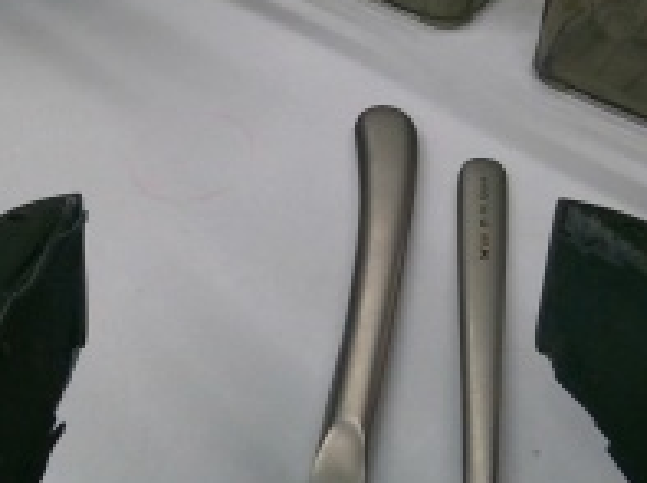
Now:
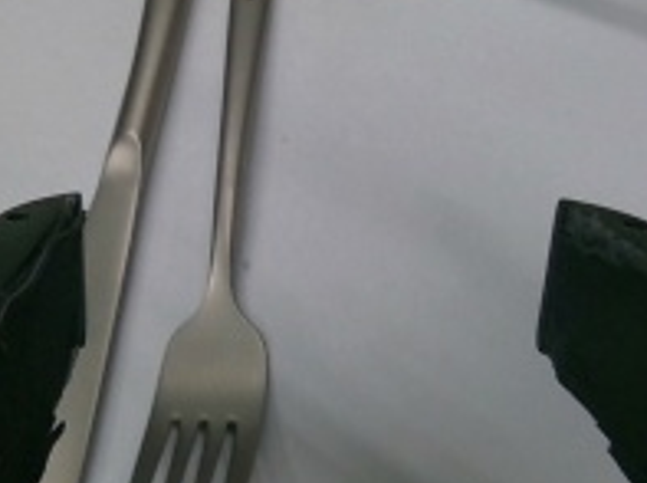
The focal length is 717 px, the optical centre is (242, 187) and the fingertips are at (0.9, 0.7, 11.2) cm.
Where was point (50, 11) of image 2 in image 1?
[245, 230]
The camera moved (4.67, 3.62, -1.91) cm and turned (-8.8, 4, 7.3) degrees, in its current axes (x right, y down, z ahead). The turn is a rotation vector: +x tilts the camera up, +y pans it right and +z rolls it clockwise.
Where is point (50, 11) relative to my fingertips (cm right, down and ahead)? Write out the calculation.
In image 1: (245, 230)
Lens distortion: small
With the camera's turn undone = (245, 230) rotated by (8.8, -4, -7.3) degrees = (193, 122)
Shift in x = 193 - 50 = 143 px
Pixels from centre = 193 - 242 = -49 px
Depth = (focal length * move right - pixels from centre * move ahead) / shift = (717 * 4.67 - (-49) * (-1.91)) / 143 = (3348.39 - 93.59) / 143 = 3254.8 / 143 = 22.8 cm
Right of the camera = (x - centre x) * depth / focal length = (50 - 242) * 22.8 / 717 = -6.1 cm
Down from the camera = (y - centre y) * depth / focal length = (11 - 187) * 22.8 / 717 = -5.6 cm
From the fingertips = (right, down, depth) - fingertips = (-6.1, -5.6, 22.8) - (0.9, 0.7, 11.2) = (-7.0, -6.3, 11.6) cm
Between the fingers? no
